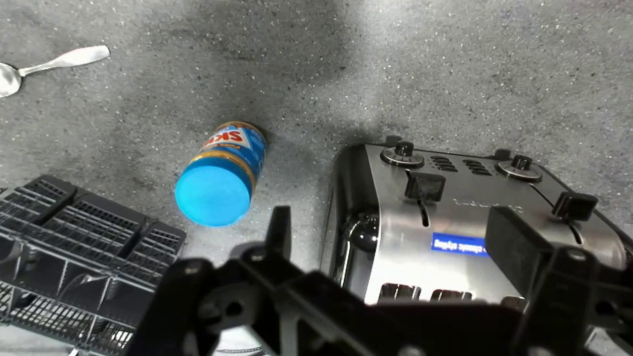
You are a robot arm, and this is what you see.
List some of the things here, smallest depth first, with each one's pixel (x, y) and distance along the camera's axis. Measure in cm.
1. silver toaster: [404, 222]; 30.6 cm
2. silver spoon: [10, 77]; 42.2 cm
3. black dish rack: [80, 268]; 42.7 cm

